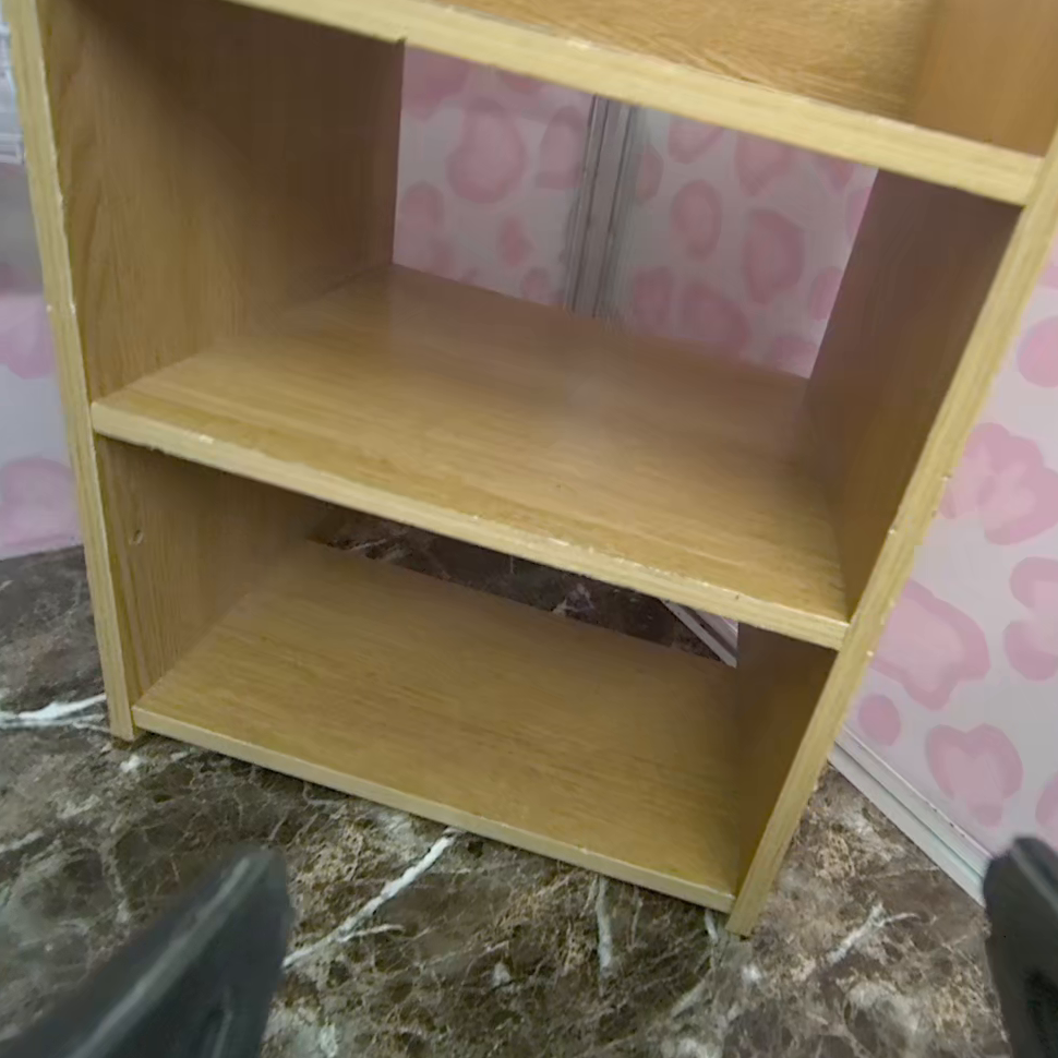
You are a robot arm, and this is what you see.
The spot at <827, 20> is 14.5 inches above the floor.
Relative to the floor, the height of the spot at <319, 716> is 0.9 inches.
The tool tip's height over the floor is 9.4 inches.
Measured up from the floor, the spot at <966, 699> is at 1.4 inches.
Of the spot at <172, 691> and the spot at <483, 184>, the spot at <483, 184> is higher.
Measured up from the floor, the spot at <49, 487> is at 0.7 inches.
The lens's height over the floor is 12.8 inches.
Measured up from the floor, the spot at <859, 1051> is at 0.0 inches.
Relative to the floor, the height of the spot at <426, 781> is 0.9 inches.
